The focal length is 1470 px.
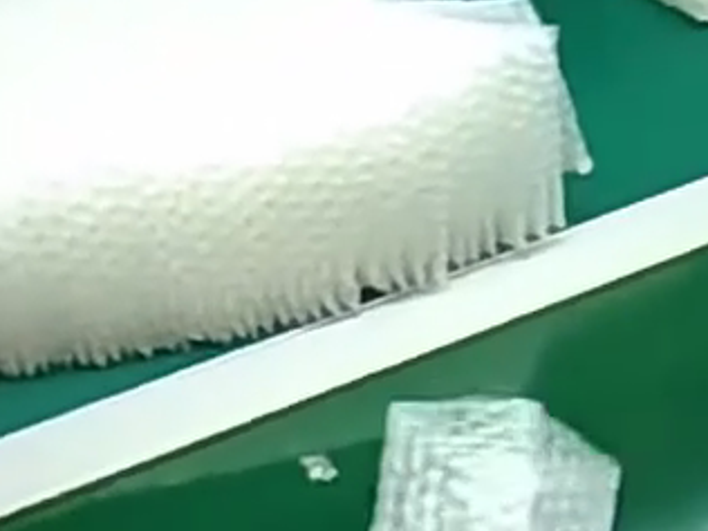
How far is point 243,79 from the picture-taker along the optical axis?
2.381 ft

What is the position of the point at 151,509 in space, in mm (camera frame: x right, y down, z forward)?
(-127, 153, 936)

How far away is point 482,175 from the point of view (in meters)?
0.729

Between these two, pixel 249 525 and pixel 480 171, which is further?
pixel 249 525

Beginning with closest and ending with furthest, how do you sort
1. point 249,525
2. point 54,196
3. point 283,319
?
point 54,196
point 283,319
point 249,525

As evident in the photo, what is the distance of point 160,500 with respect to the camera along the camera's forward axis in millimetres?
941

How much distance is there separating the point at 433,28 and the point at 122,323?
0.687ft

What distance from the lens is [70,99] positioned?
0.724 metres

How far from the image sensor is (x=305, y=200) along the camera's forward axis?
699mm

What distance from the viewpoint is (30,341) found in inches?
28.09

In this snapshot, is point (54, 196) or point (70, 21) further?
point (70, 21)

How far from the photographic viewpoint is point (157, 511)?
939mm

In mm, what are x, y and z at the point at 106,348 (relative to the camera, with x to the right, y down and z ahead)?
(-121, 40, 726)

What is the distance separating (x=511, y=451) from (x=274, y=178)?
0.557 feet

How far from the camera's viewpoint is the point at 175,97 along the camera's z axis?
2.370 feet

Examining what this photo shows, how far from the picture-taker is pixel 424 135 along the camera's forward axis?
2.298ft

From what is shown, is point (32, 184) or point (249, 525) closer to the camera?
point (32, 184)

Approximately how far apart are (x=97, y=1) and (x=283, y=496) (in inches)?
14.20

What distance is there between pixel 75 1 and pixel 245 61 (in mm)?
102

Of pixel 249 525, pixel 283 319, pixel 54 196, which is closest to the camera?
pixel 54 196

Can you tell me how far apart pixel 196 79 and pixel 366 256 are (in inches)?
4.80

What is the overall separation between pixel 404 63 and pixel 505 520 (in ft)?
0.742

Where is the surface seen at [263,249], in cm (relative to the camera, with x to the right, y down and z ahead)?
(-4.3, -0.8, 70.8)
